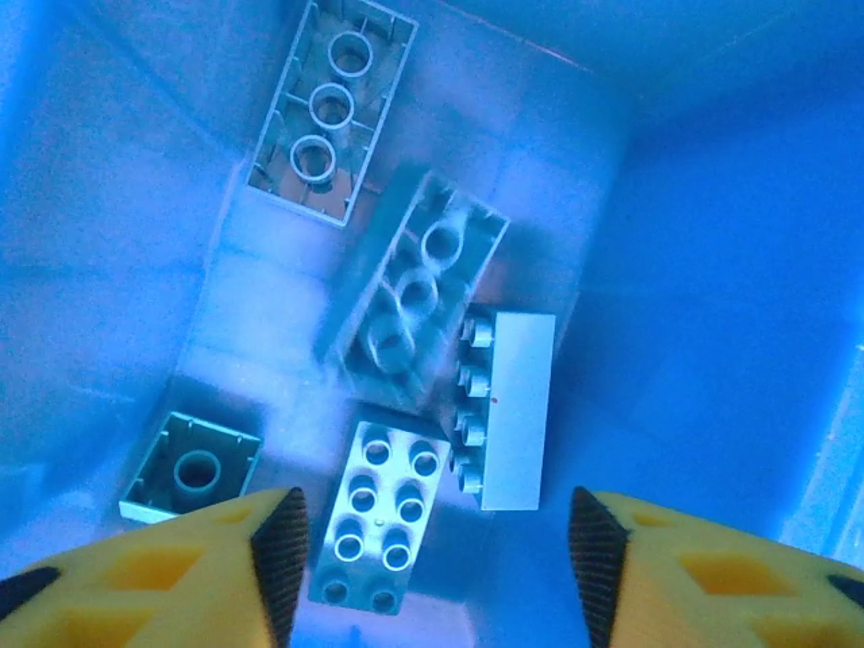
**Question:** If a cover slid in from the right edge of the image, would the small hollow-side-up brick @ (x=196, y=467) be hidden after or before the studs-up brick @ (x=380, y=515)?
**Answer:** After.

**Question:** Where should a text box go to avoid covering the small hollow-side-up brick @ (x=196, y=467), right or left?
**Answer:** Right.

